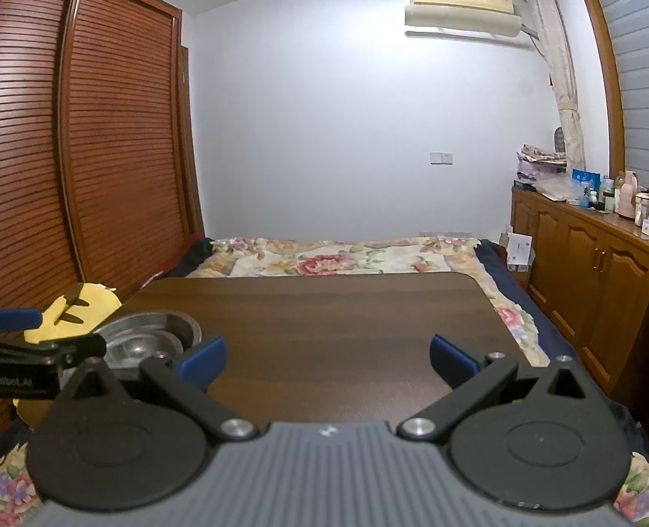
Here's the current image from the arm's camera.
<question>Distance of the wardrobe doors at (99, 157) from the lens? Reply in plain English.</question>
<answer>In camera coordinates, the wardrobe doors at (99, 157) has a depth of 2.8 feet.</answer>
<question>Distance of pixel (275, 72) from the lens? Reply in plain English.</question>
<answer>In camera coordinates, pixel (275, 72) has a depth of 6.7 feet.</answer>
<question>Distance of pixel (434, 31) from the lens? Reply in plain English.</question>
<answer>In camera coordinates, pixel (434, 31) has a depth of 5.7 feet.</answer>
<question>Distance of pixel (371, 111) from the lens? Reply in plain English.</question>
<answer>In camera coordinates, pixel (371, 111) has a depth of 6.7 feet.</answer>
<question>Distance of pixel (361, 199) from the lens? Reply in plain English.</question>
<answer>In camera coordinates, pixel (361, 199) has a depth of 7.5 feet.</answer>
